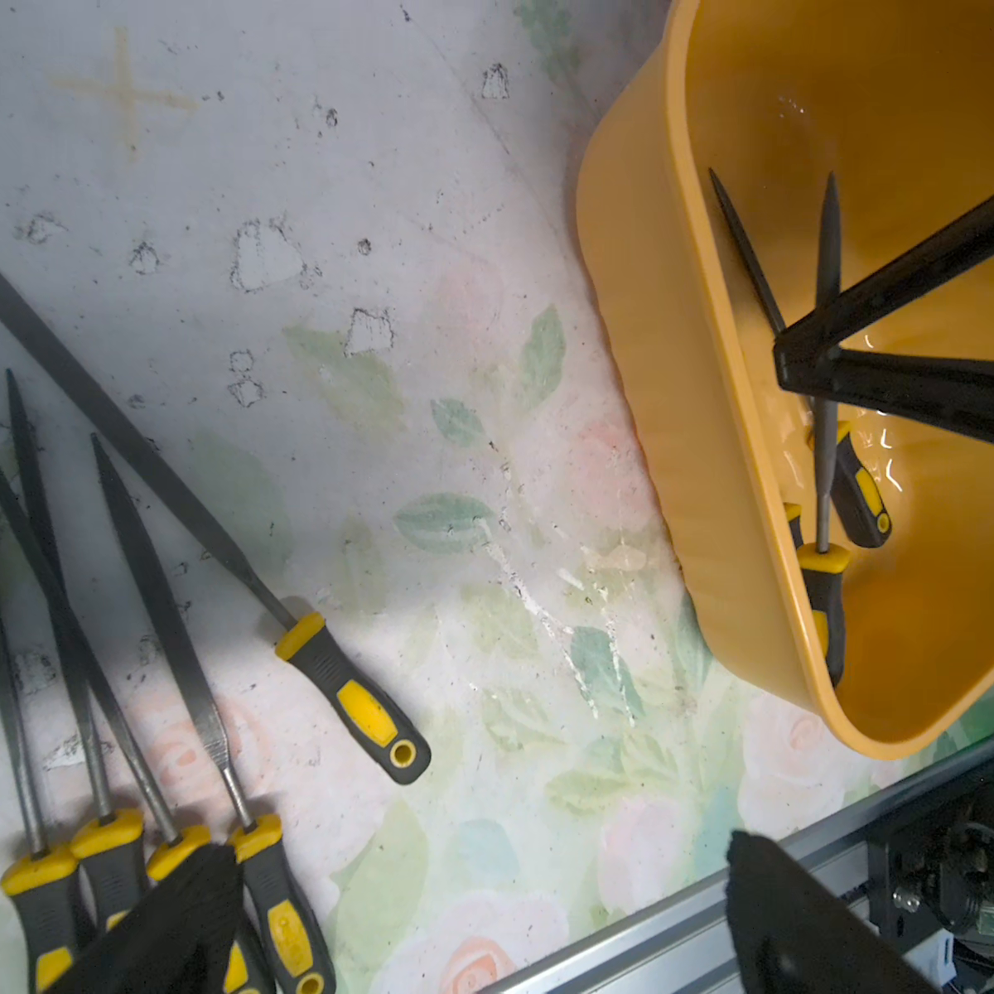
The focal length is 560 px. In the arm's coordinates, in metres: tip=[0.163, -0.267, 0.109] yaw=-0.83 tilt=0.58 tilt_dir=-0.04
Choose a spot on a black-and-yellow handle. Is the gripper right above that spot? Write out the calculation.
Black-and-yellow handle: pixel (379, 726)
Spot straight below the gripper: (369, 679)
Gap right in the image ~ 0.002 m
Gap up in the image ~ -0.013 m
Image right, in the arm's axes = (cos(yaw), sin(yaw)) = (cos(-0.83), sin(-0.83)) = (0.675, -0.738)
Image up, in the arm's axes = (-sin(yaw), cos(yaw)) = (0.738, 0.675)
Move = gap right * image right + gap up * image up = 0.002 * (0.675, -0.738) + (-0.013) * (0.738, 0.675) = (-0.008, -0.010) m
New position = tip + move = (0.163, -0.267) + (-0.008, -0.010) = (0.155, -0.277) m
Length of the move = sqrt((-0.008)**2 + (-0.010)**2) = 0.013 m
Lined up (within 0.02 m)? 0.013 < 0.02, so yes
